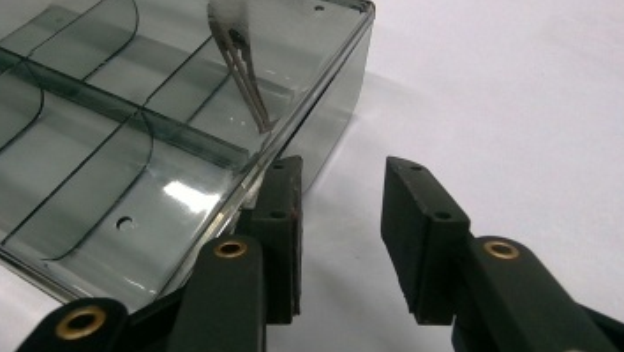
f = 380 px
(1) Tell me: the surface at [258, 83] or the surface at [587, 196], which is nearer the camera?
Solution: Looks like the surface at [587, 196].
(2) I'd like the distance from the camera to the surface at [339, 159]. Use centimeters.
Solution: Estimated at 15.3 centimeters.
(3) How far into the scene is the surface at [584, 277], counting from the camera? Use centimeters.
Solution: Estimated at 12.7 centimeters.
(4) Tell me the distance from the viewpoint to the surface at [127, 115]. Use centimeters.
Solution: Maybe 14.3 centimeters.
